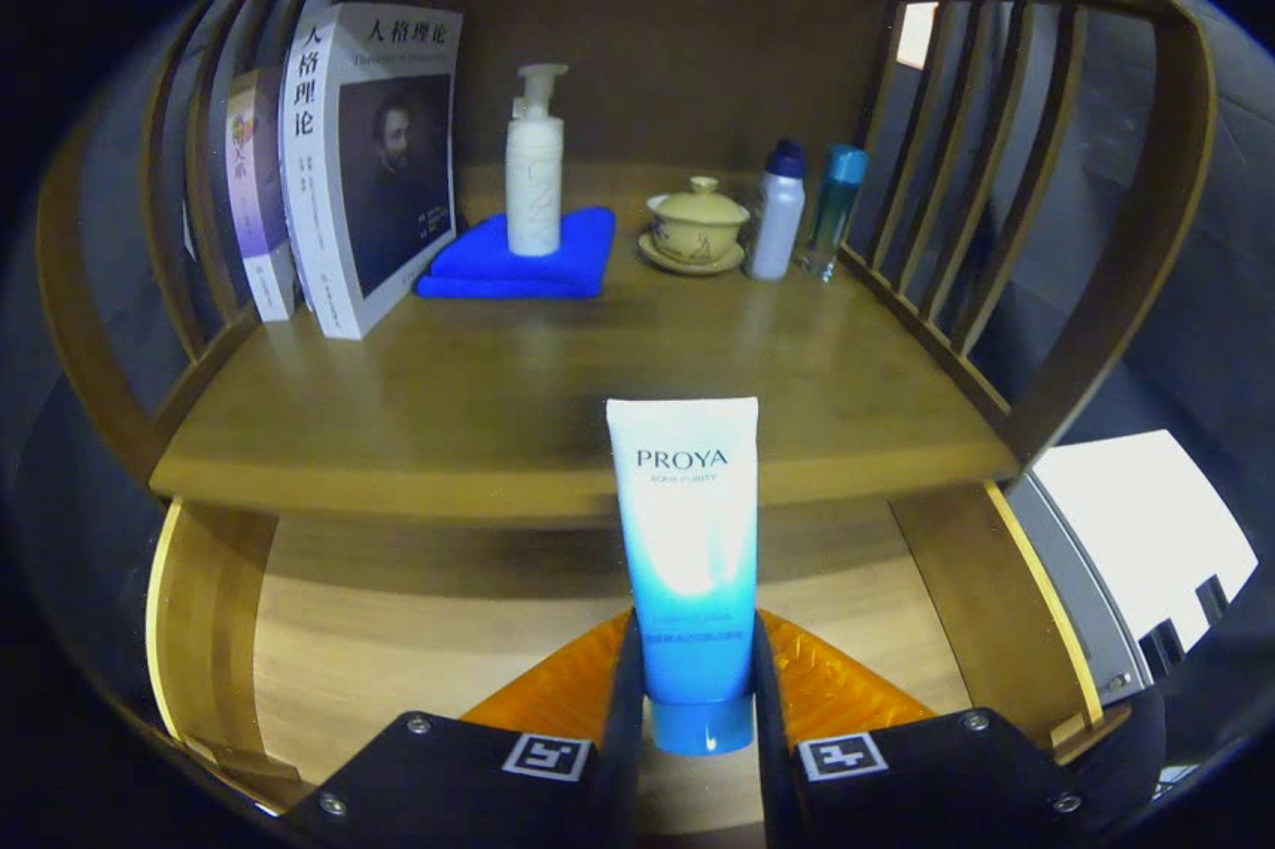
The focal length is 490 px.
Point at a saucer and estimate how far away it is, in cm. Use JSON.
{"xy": [678, 267], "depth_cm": 35.7}
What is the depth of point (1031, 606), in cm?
20.6
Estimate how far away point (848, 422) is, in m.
0.262
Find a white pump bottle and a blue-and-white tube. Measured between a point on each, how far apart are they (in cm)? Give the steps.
White pump bottle: at (535, 163), depth ≈ 28.9 cm
Blue-and-white tube: at (685, 542), depth ≈ 12.0 cm
Offset in the image plane ≈ 26.4 cm
Depth offset = 28.9 - 12.0 = 16.9 cm
Total distance = √(offset in the image plane² + depth offset²) = √(26.4² + 16.9²) = 31.3 cm
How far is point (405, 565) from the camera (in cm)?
26.2
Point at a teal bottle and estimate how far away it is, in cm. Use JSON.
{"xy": [836, 212], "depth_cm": 36.9}
